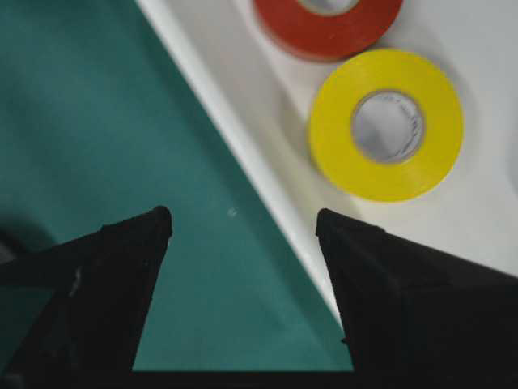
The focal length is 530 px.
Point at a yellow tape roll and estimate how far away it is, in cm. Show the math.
Pixel: (384, 72)
Edge pixels: (313, 106), (460, 143)
Apparent size = sqrt((460 - 313)^2 + (143 - 106)^2) = 152 px
Physical size ≈ 7.3 cm
Distance from the camera = focal length * physical size / apparent size = 530 * 7.3 / 152 = 25.5 cm
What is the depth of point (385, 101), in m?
0.262
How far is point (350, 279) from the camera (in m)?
0.128
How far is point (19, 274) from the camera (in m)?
0.093
